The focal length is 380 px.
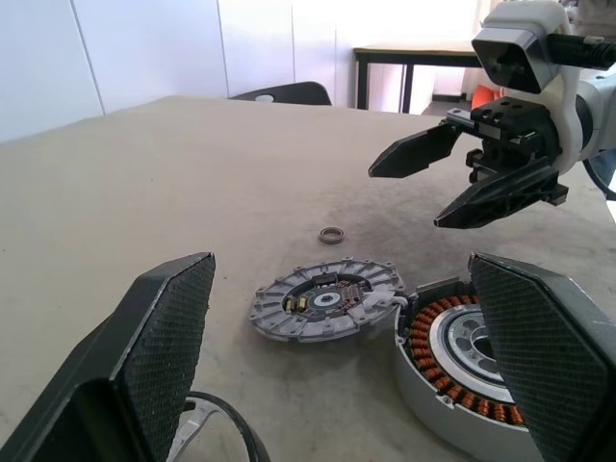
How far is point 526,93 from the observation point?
0.23 metres

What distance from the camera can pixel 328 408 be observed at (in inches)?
6.62

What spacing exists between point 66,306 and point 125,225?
10.4 cm

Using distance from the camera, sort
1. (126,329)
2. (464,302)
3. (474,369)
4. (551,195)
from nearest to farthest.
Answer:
1. (126,329)
2. (474,369)
3. (464,302)
4. (551,195)

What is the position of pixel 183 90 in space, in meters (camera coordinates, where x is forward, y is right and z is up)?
(0.837, -0.275, 0.317)

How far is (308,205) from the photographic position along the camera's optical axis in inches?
13.79

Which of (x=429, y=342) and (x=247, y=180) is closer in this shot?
(x=429, y=342)

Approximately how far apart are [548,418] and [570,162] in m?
0.22

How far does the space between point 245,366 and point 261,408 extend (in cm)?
2.7

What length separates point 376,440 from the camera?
0.15 metres

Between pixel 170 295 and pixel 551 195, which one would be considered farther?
pixel 551 195

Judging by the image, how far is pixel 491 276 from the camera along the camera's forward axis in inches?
3.61

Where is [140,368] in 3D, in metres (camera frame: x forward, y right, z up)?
(0.063, -0.028, -0.023)

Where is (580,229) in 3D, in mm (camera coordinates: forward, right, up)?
(294, 217, 3)

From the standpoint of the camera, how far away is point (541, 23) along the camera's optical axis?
196mm

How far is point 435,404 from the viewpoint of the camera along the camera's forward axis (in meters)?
0.15

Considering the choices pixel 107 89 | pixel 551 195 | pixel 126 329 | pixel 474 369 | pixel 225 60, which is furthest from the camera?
pixel 225 60

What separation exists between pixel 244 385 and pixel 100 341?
131 mm

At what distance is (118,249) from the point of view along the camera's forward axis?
0.29m

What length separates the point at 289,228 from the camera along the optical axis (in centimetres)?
31.5

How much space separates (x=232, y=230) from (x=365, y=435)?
0.20 m

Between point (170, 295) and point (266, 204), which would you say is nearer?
point (170, 295)

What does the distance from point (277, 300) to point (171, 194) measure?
0.21m
